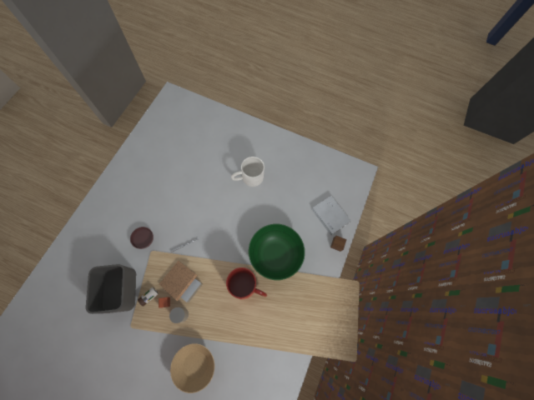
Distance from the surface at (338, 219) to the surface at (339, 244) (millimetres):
84
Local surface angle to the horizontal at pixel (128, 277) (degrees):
89
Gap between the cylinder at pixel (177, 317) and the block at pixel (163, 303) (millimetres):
20
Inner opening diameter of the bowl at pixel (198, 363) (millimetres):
108
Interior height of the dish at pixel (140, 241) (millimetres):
14
